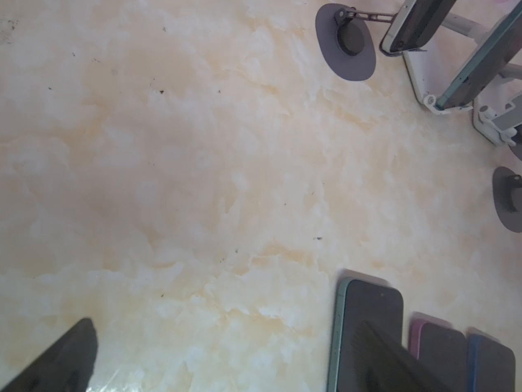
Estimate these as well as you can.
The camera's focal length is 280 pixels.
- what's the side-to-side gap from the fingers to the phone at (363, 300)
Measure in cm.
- About 11.8 cm to the right.
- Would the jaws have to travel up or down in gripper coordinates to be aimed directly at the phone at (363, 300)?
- Go down.
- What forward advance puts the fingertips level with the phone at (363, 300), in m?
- The phone at (363, 300) is 0.102 m ahead.
